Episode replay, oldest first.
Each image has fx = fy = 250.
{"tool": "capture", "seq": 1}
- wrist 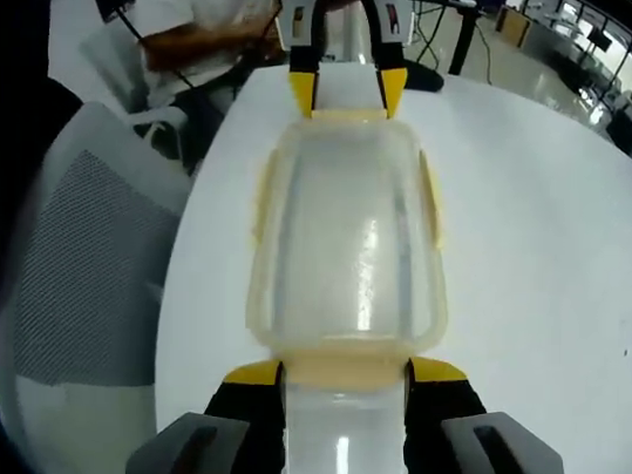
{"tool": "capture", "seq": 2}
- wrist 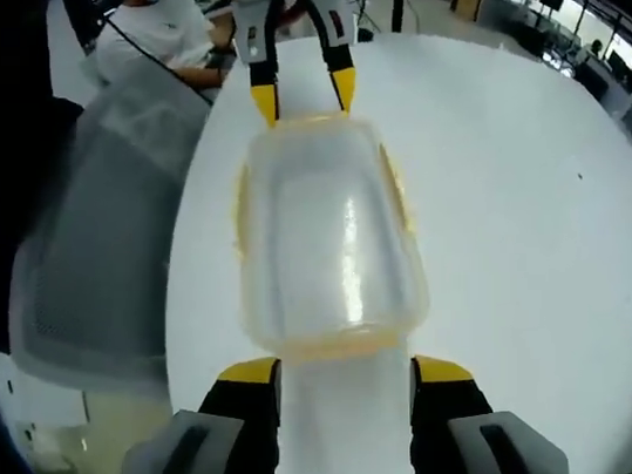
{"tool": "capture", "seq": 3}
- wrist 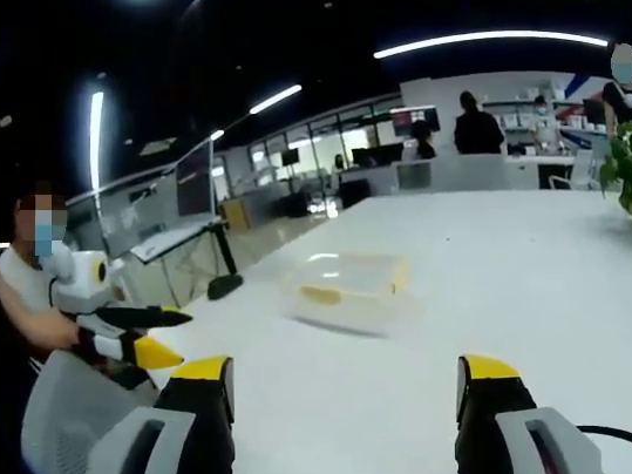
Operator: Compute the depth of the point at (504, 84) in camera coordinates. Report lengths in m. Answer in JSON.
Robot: {"answer_m": 3.139}
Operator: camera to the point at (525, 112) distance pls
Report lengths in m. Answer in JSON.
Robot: {"answer_m": 3.058}
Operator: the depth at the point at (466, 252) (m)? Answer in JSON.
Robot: {"answer_m": 0.451}
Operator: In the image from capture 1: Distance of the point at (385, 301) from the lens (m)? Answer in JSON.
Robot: {"answer_m": 0.177}
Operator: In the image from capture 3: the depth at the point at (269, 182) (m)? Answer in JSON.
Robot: {"answer_m": 5.201}
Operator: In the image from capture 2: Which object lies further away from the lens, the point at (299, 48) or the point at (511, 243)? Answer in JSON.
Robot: {"answer": "point at (299, 48)"}
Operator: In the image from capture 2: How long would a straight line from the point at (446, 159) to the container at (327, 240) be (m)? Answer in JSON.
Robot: {"answer_m": 0.168}
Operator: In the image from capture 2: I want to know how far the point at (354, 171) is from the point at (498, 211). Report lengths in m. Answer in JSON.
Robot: {"answer_m": 0.166}
